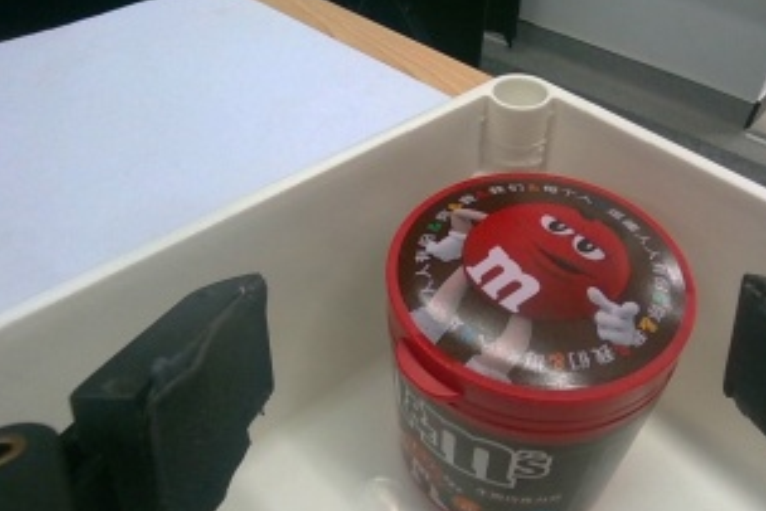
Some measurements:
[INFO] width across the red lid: 0.060 meters
